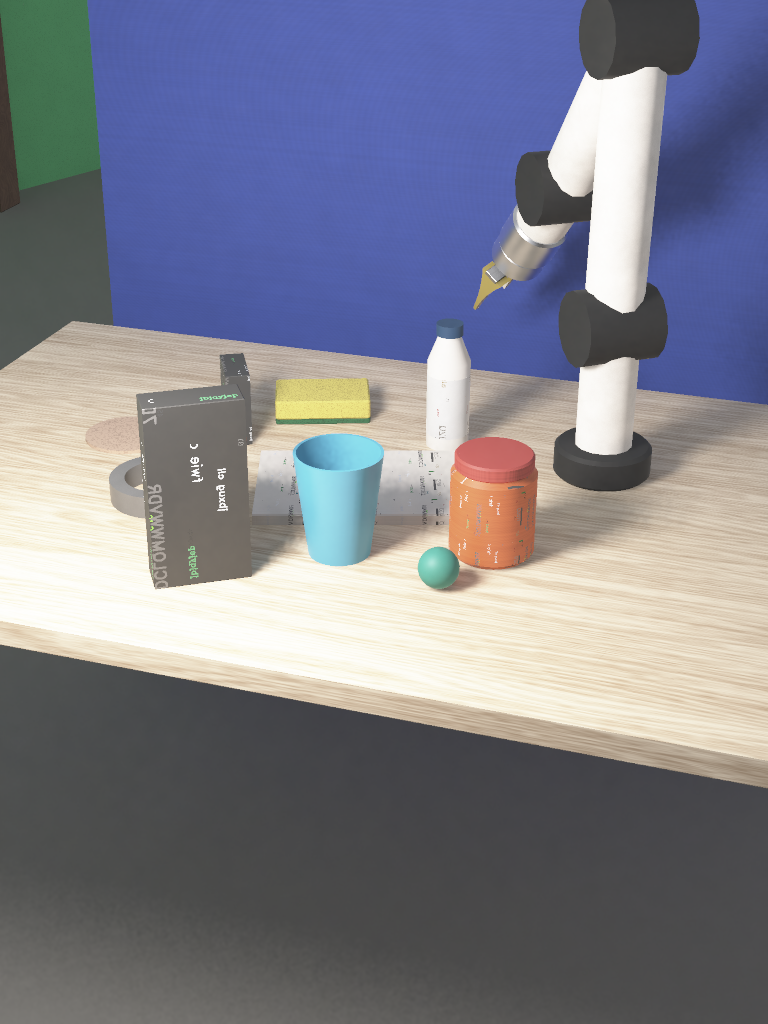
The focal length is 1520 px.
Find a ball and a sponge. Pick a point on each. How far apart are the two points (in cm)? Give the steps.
Ball: at (438, 567), depth ≈ 141.5 cm
Sponge: at (322, 401), depth ≈ 177.0 cm
Difference across the image ≈ 21.8 cm
Depth difference = 177.0 − 141.5 = 35.5 cm
Distance = √(difference across the image² + depth difference²) = √(21.8² + 35.5²) = 41.7 cm
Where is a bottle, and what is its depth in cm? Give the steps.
Location: (448, 388)
Edge pixels: (447, 449), (450, 318)
Span in pixels = √((450 − 447)² + (449 − 318)²) = 131 px
Real span ≈ 14.8 cm
Depth = focal length × real span / span in pixels = 1520 × 14.8 / 131 = 171.7 cm
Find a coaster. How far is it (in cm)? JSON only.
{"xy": [115, 436], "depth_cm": 173.8}
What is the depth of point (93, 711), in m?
2.313
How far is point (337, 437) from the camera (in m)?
1.493
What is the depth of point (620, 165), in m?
1.482
